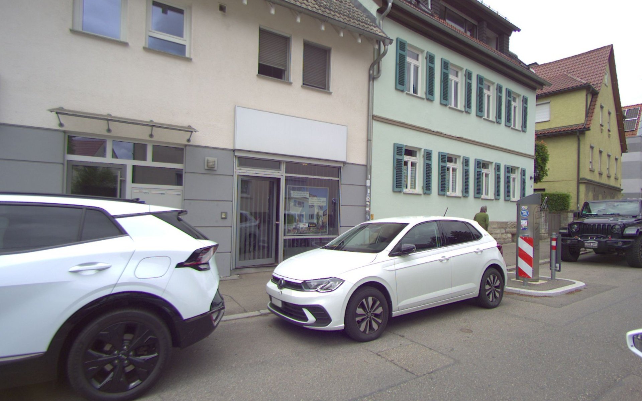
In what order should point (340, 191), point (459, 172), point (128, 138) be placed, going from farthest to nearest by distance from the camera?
1. point (459, 172)
2. point (340, 191)
3. point (128, 138)

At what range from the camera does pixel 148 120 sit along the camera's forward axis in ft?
21.0

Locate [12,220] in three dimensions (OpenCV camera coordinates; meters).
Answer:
(-3.05, 0.17, 3.23)

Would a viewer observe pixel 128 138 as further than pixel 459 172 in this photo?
No

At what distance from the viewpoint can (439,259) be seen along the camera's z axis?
4.64m

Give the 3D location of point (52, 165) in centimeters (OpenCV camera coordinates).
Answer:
(-476, -64, 579)

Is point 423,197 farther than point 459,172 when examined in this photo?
No

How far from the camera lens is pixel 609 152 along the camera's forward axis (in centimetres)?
2425

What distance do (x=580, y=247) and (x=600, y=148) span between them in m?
17.8

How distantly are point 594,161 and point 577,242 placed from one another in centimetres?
1716

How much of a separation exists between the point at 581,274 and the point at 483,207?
5496 mm

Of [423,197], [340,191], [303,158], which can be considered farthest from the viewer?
[423,197]

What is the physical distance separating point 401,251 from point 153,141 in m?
5.42

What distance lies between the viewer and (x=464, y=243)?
5113 millimetres

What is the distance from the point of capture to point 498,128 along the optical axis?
44.3 feet

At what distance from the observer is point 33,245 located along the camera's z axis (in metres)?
2.47

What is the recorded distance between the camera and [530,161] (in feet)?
49.7

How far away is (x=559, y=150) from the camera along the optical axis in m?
20.7

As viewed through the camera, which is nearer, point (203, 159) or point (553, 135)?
point (203, 159)

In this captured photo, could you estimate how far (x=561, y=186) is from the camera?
2051cm

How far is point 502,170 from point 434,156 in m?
4.51

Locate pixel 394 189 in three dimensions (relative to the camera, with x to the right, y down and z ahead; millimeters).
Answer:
(2163, -393, 9996)

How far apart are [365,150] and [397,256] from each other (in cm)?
527
